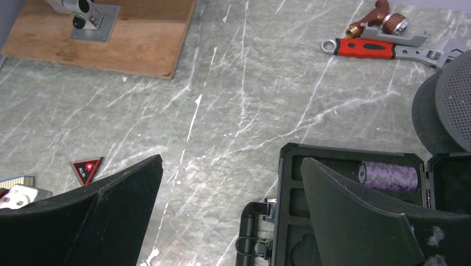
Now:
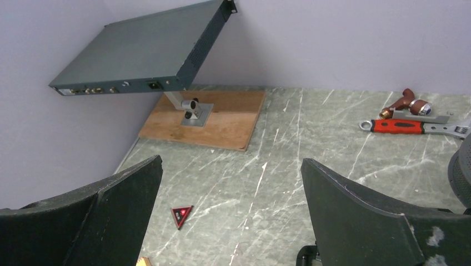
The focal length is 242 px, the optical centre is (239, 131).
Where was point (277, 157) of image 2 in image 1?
[216, 88]
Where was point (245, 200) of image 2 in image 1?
[174, 147]
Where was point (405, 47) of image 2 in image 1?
out of view
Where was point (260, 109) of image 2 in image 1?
[191, 17]
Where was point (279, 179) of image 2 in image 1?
[219, 118]
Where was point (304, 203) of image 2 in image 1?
[250, 147]
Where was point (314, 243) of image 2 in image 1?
[262, 199]
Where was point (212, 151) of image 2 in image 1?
[124, 78]
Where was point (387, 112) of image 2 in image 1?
[356, 28]
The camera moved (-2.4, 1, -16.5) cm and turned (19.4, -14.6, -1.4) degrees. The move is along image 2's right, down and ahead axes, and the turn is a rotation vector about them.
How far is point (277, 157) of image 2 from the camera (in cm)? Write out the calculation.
Match in image 1: (216, 88)
Lens distortion: small
Without the rotation = (216, 88) rotated by (-19.4, 14.6, 1.4) degrees = (279, 171)
Disparity in y = 171 − 157 = 14 px
Pixels from centre = 171 − 131 = 40 px
Depth = (focal length × move down − pixels from centre × move ahead) / disparity = (242 × 1 − 40 × (-16.5)) / 14 = (242 − (-660)) / 14 = 902 / 14 = 64.4 cm
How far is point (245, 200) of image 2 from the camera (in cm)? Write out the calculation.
Match in image 1: (174, 147)
Lens distortion: small
Without the rotation = (174, 147) rotated by (-19.4, 14.6, 1.4) degrees = (234, 232)
Disparity in y = 232 − 200 = 32 px
Pixels from centre = 232 − 131 = 101 px
Depth = (focal length × move down − pixels from centre × move ahead) / disparity = (242 × 1 − 101 × (-16.5)) / 32 = (242 − (-1666.5)) / 32 = 1908.5 / 32 = 59.6 cm
